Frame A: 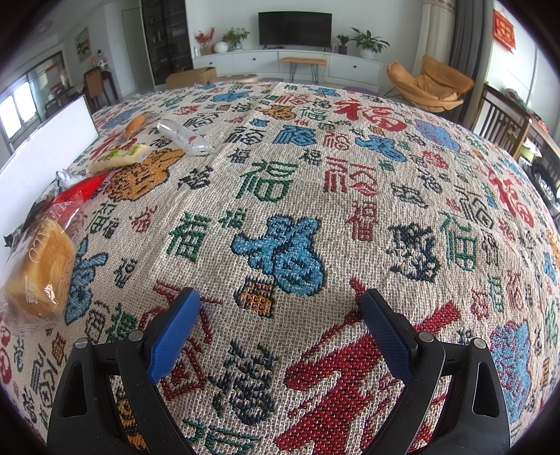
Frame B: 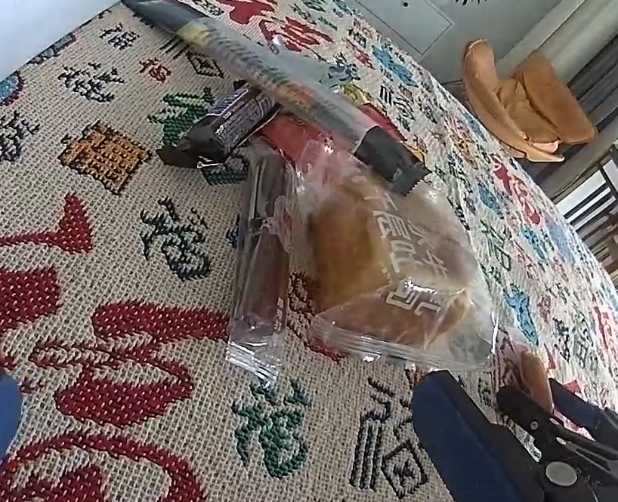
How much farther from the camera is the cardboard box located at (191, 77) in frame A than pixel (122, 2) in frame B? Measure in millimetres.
1727 mm
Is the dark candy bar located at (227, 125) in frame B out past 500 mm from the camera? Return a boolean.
false
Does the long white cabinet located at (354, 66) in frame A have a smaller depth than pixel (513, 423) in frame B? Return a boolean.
false
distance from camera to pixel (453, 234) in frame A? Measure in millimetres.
131 mm
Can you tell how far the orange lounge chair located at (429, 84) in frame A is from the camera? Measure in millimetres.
1204 mm
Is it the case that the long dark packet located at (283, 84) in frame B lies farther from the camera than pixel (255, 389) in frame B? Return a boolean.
true
